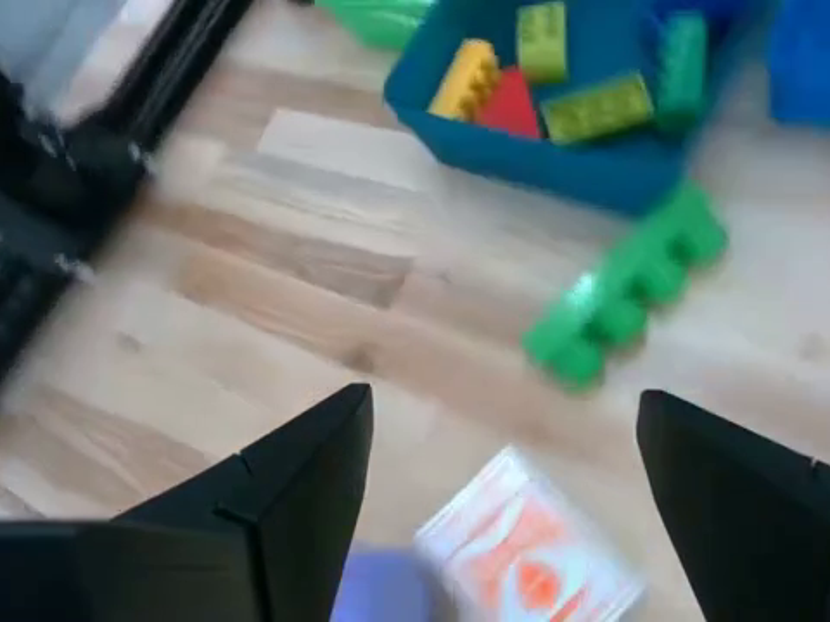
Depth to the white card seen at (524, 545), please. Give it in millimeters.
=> About 270mm
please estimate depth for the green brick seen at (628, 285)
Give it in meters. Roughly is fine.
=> About 0.30m
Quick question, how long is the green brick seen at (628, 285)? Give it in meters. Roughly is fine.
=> About 0.12m
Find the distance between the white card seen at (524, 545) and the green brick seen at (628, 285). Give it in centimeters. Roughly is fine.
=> About 14cm
